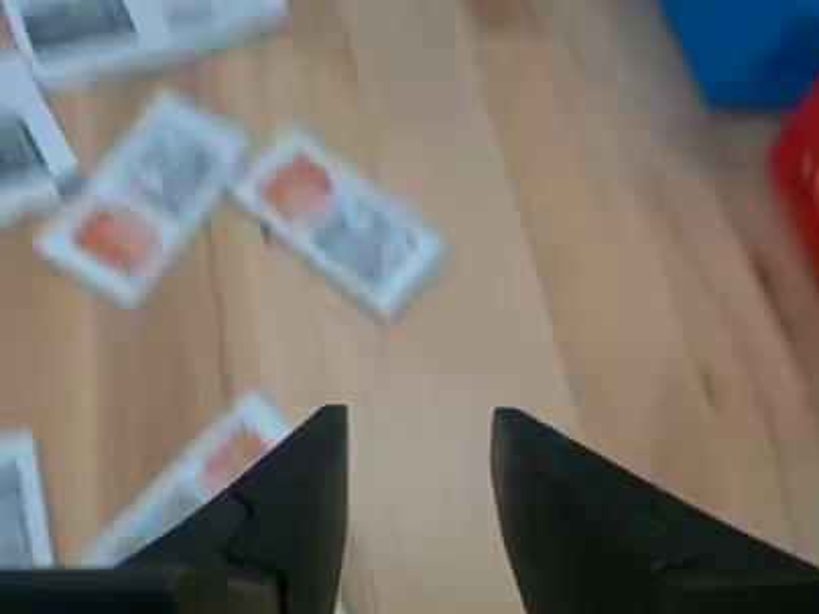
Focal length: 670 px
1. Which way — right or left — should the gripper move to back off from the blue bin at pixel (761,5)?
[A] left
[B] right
[A]
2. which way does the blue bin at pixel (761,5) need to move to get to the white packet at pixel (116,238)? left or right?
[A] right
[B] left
[B]
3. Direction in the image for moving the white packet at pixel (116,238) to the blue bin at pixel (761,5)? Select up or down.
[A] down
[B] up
[B]
